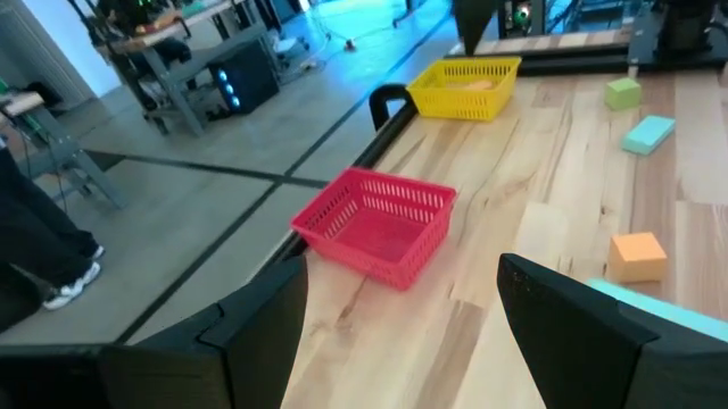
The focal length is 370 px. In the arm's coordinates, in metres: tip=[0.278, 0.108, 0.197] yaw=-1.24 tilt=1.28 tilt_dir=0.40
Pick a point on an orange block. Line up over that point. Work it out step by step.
Orange block: at (638, 257)
Going straight down, the gripper lands: below the picture
Gap right in the picture ≈ 0.173 m
Gap up in the picture ≈ 0.138 m
Picture right, in the arm's axes = (cos(yaw), sin(yaw)) = (cos(-1.24), sin(-1.24)) = (0.325, -0.946)
Picture up, in the arm's axes = (-sin(yaw), cos(yaw)) = (0.946, 0.325)
Move = gap right × picture right + gap up × picture up = 0.173 × (0.325, -0.946) + 0.138 × (0.946, 0.325) = (0.187, -0.119) m
Goal = tip + move = (0.278, 0.108) + (0.187, -0.119) = (0.465, -0.011) m
Distance to move = √(0.187² + (-0.119)²) = 0.222 m
Lined up already (within 0.02 m)? 0.222 ≥ 0.02, so no
